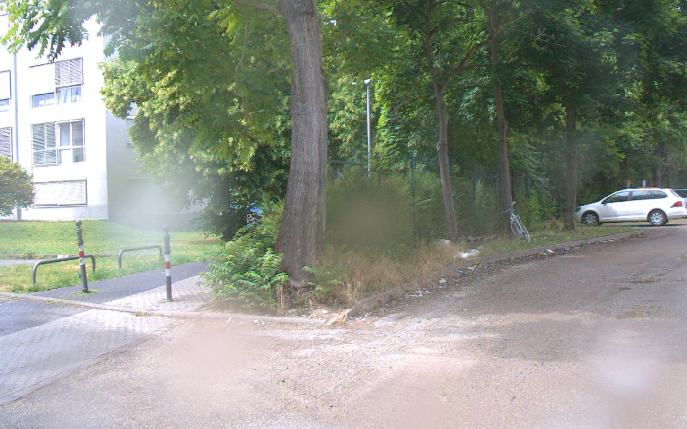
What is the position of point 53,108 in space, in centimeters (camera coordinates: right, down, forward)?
(-1584, -553, 4168)

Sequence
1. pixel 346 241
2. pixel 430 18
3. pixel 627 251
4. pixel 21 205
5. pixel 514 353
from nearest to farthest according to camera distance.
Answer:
pixel 514 353
pixel 346 241
pixel 430 18
pixel 627 251
pixel 21 205

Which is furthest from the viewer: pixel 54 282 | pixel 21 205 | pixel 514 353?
pixel 21 205

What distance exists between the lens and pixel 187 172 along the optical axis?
2496cm

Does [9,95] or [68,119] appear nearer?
[68,119]

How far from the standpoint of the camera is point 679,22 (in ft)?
62.0

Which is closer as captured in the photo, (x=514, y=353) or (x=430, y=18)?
(x=514, y=353)

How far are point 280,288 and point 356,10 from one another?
5.72 m

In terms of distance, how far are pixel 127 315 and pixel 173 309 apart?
23.0 inches

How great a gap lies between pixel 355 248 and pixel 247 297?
10.0 ft

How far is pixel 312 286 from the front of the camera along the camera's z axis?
9496 millimetres

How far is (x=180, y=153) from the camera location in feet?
80.6

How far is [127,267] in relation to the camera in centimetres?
1556

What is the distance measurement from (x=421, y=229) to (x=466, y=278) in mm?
3485

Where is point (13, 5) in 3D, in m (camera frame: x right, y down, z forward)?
(-4.15, -2.51, 9.60)

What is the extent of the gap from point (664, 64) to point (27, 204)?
31218 mm

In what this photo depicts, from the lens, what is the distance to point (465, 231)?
19.1 metres

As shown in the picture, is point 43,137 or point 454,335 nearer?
point 454,335

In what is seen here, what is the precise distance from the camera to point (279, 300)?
370 inches

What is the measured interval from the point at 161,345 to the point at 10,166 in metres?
33.6

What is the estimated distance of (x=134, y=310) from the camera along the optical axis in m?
10.3

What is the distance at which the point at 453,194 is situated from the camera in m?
15.5

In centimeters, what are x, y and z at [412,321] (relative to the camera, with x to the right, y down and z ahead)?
(81, 119, 897)
